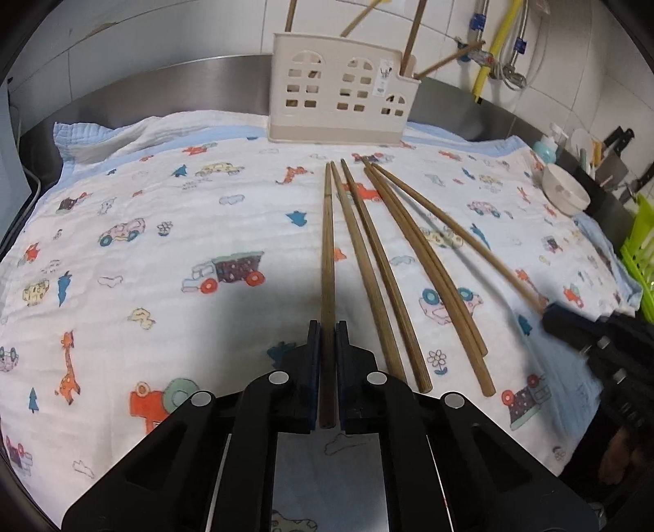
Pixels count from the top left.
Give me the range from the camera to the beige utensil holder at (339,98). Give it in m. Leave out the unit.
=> 0.254
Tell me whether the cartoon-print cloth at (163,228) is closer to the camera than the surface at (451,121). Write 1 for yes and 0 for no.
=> 1
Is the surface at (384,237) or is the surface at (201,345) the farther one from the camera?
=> surface at (384,237)
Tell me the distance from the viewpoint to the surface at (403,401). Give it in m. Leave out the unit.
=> 0.065
